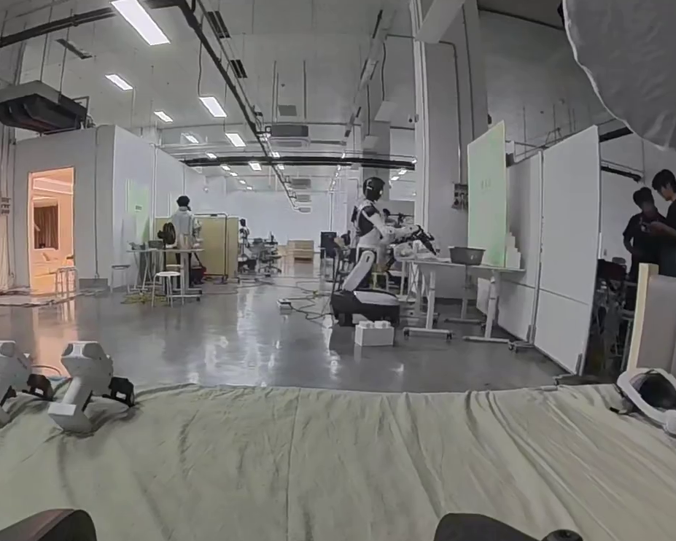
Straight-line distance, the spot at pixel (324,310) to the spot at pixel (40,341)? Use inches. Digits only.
127.1

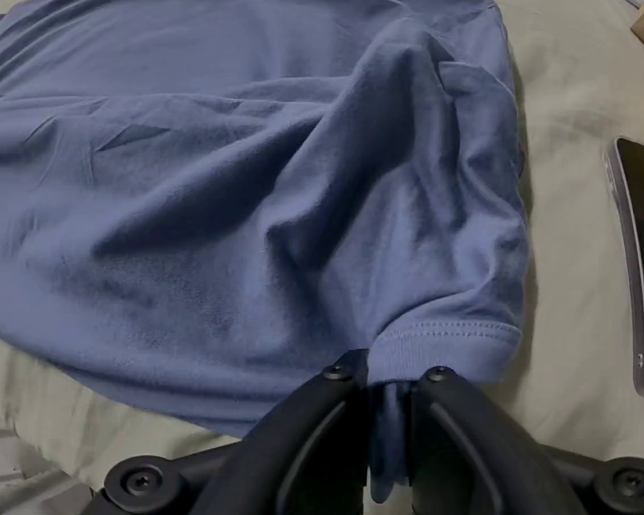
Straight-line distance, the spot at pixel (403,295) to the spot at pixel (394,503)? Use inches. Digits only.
3.5

